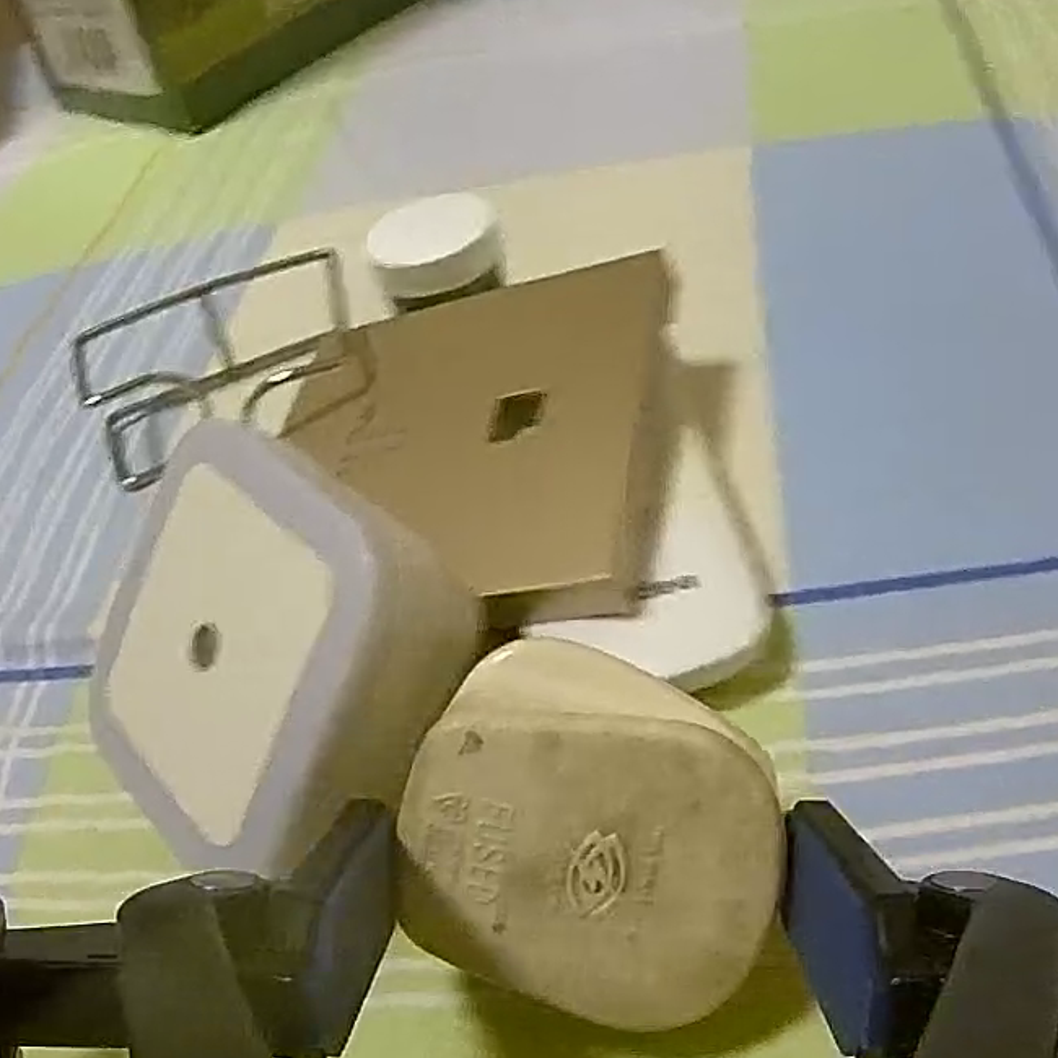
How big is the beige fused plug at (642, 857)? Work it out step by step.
Real size ≈ 4.4 cm
Edges: (416, 760), (773, 914)
Apparent size = √((773 − 416)² + (914 − 760)²) = 389 px
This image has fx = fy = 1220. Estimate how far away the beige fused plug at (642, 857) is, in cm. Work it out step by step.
Depth = focal length × real size / apparent size = 1220 × 4.4 / 389 = 13.8 cm
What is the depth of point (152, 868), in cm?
20.4
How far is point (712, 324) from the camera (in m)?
0.284
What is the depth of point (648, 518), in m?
0.216
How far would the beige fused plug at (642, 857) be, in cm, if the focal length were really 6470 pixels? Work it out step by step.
Depth = focal length × real size / apparent size = 6470 × 4.4 / 389 = 73.2 cm
